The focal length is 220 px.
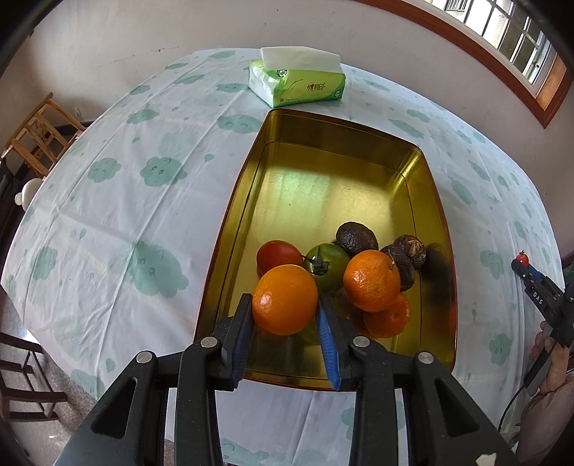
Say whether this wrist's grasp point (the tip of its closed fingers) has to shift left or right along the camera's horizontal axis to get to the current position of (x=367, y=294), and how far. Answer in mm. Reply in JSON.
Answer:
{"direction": "right", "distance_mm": 49}

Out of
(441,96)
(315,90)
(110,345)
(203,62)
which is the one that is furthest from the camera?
(441,96)

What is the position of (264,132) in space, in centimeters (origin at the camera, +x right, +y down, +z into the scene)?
(-2.0, -10.7, 19.2)

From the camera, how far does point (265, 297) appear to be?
0.103 metres

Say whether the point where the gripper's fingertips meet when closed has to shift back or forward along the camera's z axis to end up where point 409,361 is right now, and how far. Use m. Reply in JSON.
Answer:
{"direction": "back", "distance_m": 0.064}

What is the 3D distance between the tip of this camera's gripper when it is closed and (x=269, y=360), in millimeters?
54

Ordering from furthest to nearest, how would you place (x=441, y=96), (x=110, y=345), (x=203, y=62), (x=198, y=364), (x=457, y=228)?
(x=441, y=96) > (x=203, y=62) > (x=457, y=228) > (x=110, y=345) > (x=198, y=364)

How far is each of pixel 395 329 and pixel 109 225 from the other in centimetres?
28.0

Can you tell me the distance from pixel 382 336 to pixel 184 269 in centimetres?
16.5

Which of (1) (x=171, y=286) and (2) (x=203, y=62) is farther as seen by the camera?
(2) (x=203, y=62)

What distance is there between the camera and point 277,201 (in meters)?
0.205

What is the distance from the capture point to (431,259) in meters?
0.171

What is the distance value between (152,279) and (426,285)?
0.243 meters

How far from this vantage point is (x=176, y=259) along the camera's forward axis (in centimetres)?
17.2

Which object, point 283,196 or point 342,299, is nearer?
point 342,299

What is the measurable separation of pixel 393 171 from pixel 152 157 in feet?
0.981

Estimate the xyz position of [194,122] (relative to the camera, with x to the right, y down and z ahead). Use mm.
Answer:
(-126, -168, 255)

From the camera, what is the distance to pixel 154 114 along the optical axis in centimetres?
26.4

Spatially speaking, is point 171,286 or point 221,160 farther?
point 221,160

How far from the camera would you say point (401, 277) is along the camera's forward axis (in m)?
0.147

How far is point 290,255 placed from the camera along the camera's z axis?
6.06 inches

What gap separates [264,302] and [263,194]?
12.9cm

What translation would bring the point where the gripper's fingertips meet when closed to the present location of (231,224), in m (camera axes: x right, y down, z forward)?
(-0.038, -0.049, 0.023)

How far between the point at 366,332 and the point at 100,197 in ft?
1.019

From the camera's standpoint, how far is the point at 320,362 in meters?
0.148

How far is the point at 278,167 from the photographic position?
0.223 m

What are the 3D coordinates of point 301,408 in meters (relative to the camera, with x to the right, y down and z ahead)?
(0.012, 0.123, 0.131)
